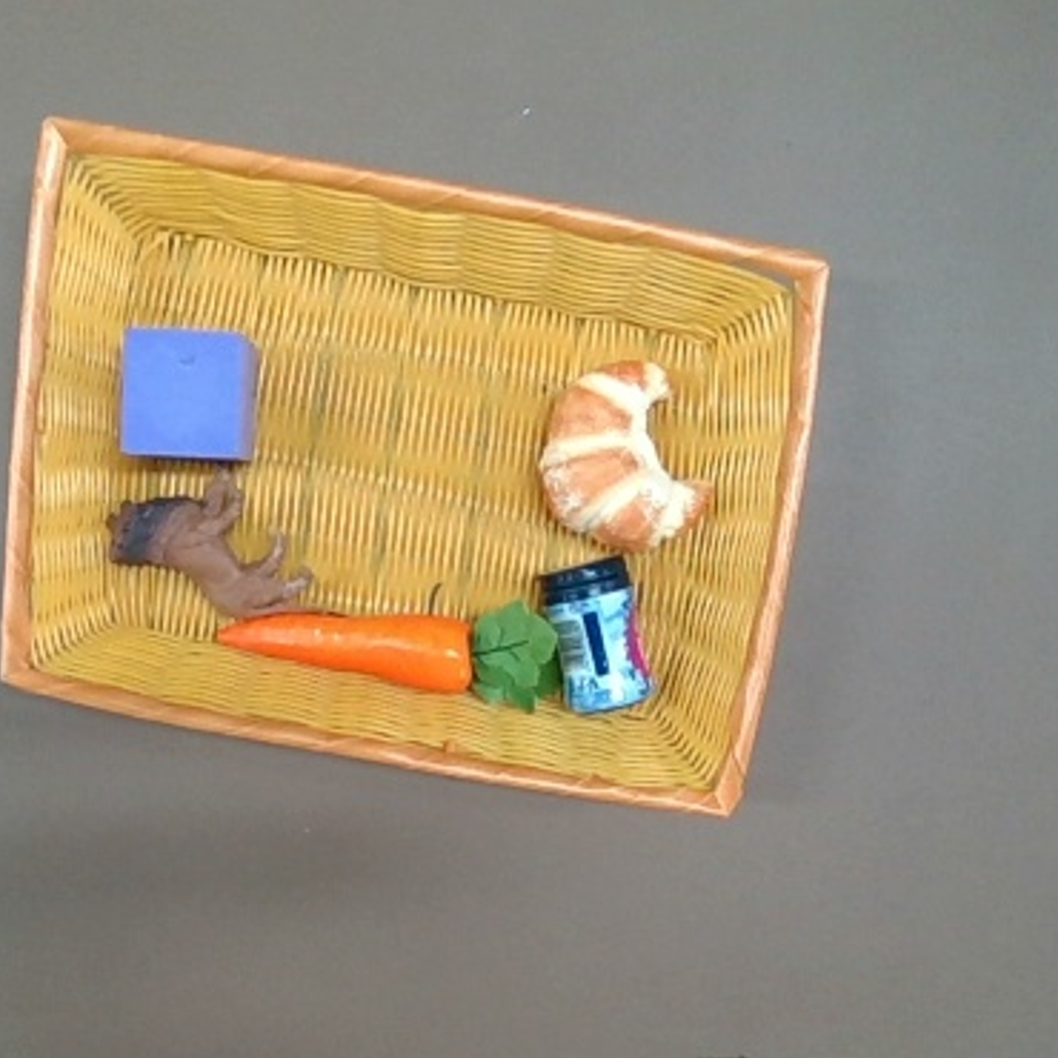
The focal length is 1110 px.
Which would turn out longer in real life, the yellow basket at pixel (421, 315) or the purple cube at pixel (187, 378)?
the yellow basket
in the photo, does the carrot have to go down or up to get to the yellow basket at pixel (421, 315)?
up
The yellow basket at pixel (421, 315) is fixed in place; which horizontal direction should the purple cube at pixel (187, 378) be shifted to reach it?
right
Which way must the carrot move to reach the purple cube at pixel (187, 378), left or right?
left
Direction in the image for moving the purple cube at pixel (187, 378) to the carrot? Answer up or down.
down
